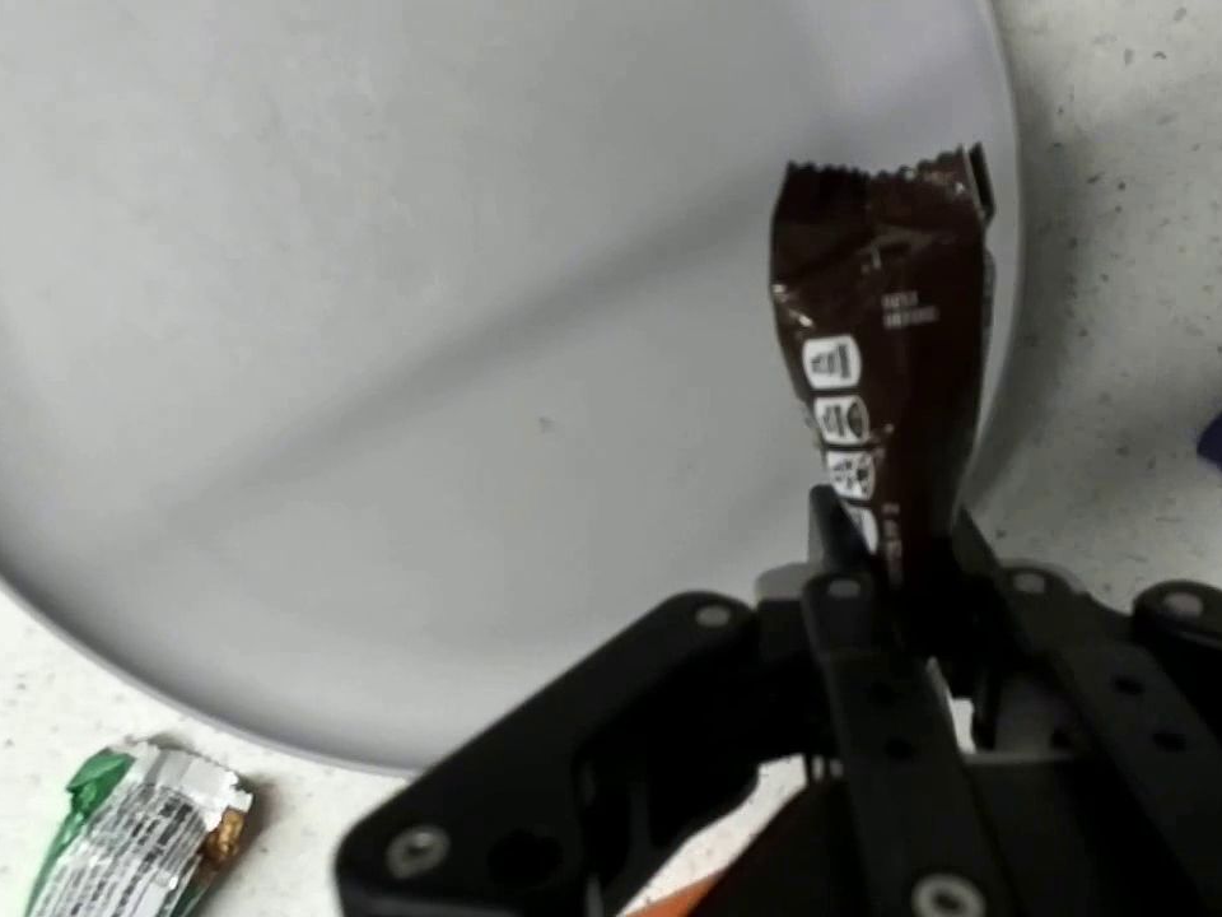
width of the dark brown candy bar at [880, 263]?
I'd say 1.0 in.
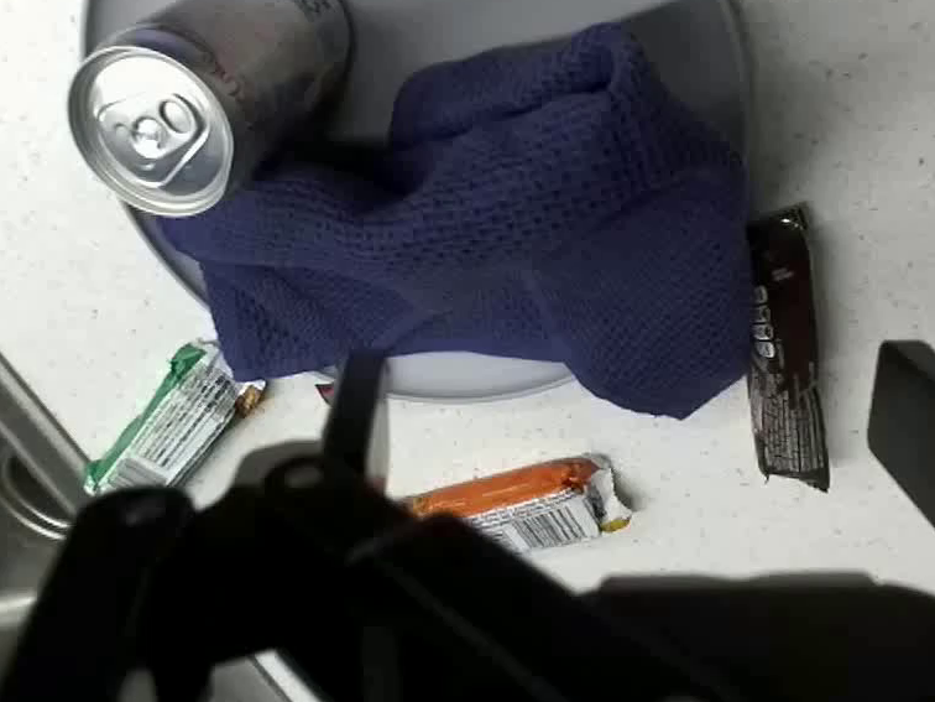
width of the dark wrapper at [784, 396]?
I'd say 1.0 in.
